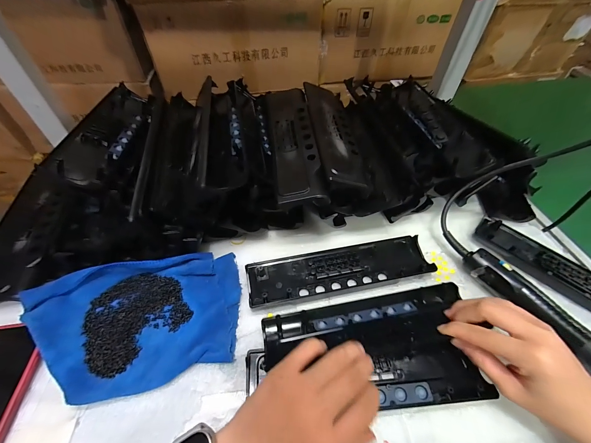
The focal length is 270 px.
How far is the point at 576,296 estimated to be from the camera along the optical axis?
0.344 meters

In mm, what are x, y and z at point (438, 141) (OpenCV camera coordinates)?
(214, -119, 398)

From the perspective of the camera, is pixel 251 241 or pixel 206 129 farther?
pixel 251 241

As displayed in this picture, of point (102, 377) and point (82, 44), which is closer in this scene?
point (102, 377)

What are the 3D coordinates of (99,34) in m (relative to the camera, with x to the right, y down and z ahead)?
(-0.665, -0.635, 0.900)

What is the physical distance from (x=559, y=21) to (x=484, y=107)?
72.3 cm

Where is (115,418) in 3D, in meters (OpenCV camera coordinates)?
(-0.178, 0.196, 0.263)

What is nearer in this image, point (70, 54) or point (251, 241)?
point (251, 241)

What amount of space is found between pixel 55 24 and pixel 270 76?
669 mm

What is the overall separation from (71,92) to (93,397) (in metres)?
1.080

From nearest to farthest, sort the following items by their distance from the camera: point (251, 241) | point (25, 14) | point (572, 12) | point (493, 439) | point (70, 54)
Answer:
point (493, 439) → point (251, 241) → point (25, 14) → point (70, 54) → point (572, 12)

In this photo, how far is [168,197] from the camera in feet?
1.104

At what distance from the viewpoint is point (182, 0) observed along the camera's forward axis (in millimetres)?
751

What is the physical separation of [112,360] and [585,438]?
1.422 feet

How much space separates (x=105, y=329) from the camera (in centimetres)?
30.6

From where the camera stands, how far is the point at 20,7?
746 millimetres

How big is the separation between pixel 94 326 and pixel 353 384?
0.974 ft

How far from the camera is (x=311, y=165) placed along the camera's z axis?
35.3 centimetres

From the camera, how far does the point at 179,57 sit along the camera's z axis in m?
0.836

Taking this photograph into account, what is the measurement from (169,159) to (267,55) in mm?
713

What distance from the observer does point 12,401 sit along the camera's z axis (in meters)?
0.257

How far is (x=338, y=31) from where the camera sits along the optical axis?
2.959 ft

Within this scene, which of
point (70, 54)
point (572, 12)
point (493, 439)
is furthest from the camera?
point (572, 12)
